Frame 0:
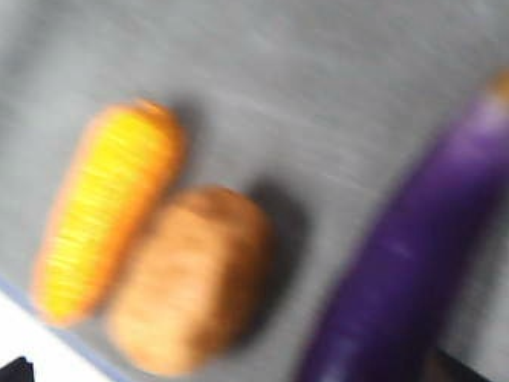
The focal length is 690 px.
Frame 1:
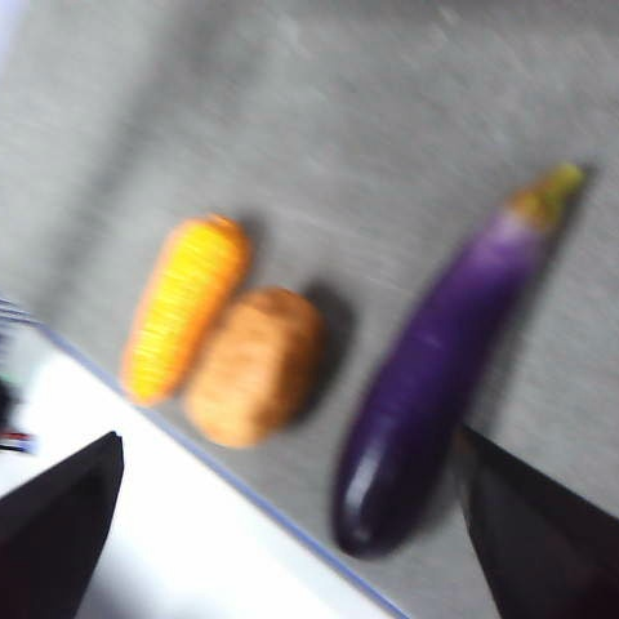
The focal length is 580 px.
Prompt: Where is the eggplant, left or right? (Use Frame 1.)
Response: Right.

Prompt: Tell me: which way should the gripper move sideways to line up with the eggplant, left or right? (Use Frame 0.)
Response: Right.

